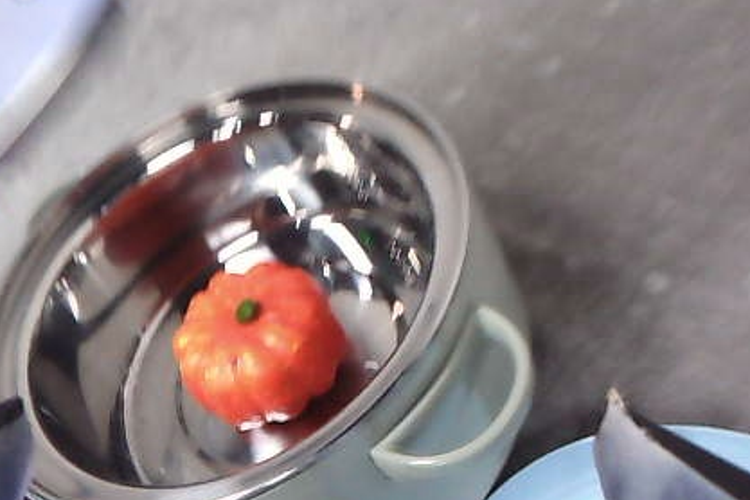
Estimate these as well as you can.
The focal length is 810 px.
Prompt: How far off is the pumpkin at (258, 344) from the hand's fingertips? Roughly is fine. Reply in plain English.
Response: About 9 inches straight-line.

